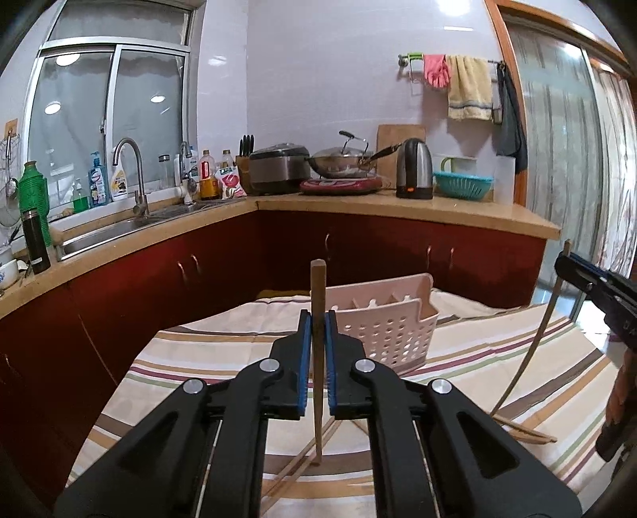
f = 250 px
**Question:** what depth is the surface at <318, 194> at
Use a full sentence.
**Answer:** The photo places the surface at <318, 194> at a depth of 38.6 inches.

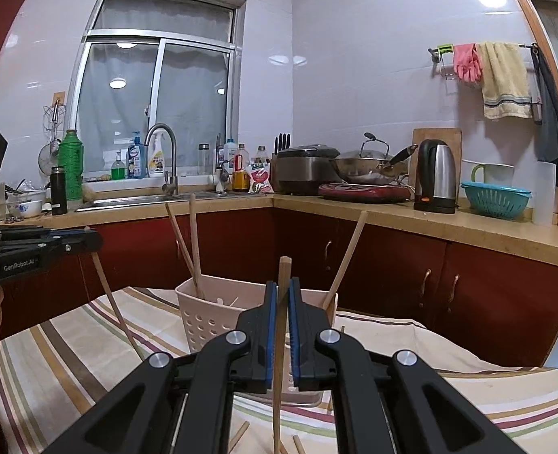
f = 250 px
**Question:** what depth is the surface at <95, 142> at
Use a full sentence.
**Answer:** The photo places the surface at <95, 142> at a depth of 45.1 inches.

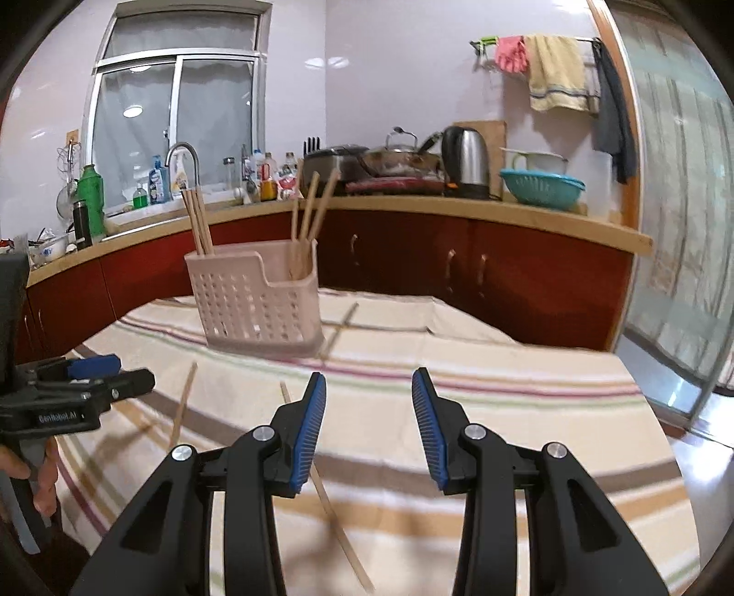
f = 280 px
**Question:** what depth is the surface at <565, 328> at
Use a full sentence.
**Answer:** The photo places the surface at <565, 328> at a depth of 19.3 inches.

